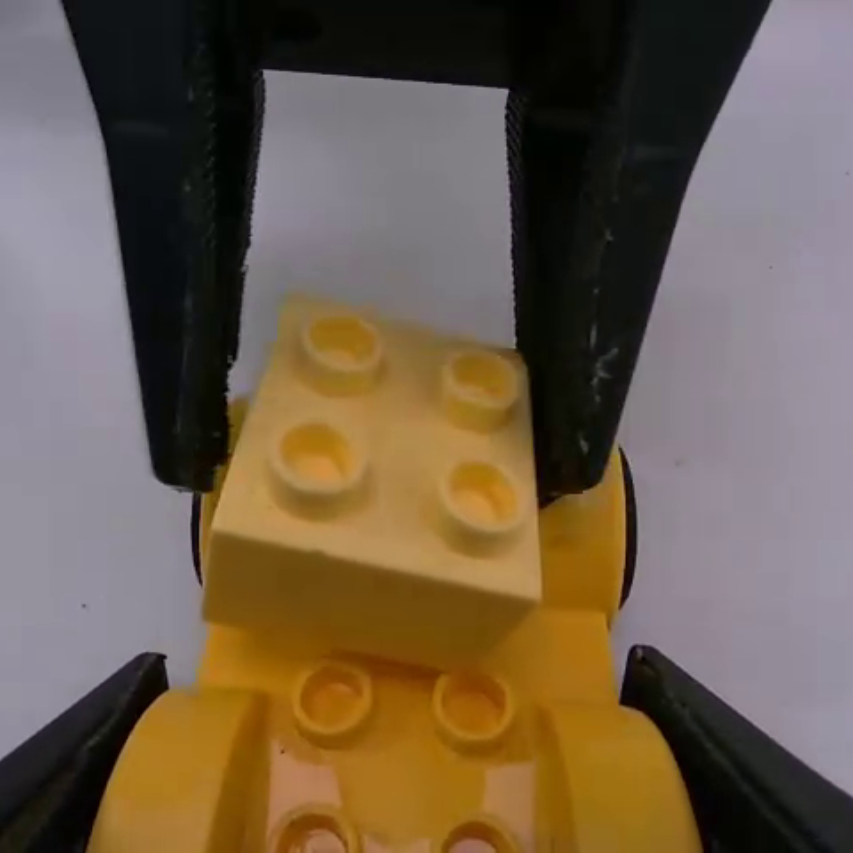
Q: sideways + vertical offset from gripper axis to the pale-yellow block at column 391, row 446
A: 0.1 cm to the left and 3.9 cm up to line up with the pale-yellow block at column 391, row 446.
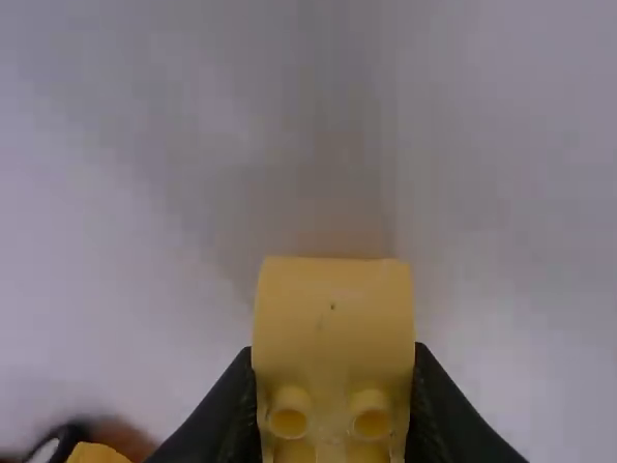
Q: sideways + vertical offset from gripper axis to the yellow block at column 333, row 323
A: 0.0 cm to the left and 2.0 cm up to line up with the yellow block at column 333, row 323.
